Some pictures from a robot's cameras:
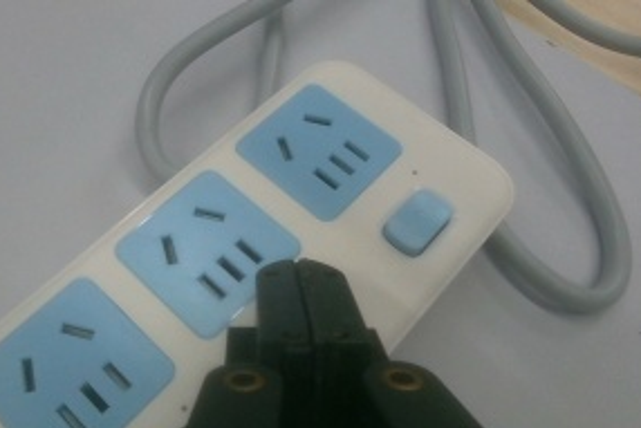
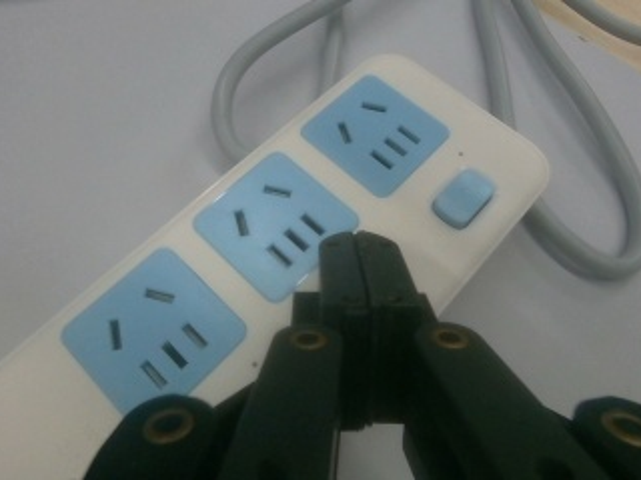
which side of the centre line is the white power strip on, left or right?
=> left
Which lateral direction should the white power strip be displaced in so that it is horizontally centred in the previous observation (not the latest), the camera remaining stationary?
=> right
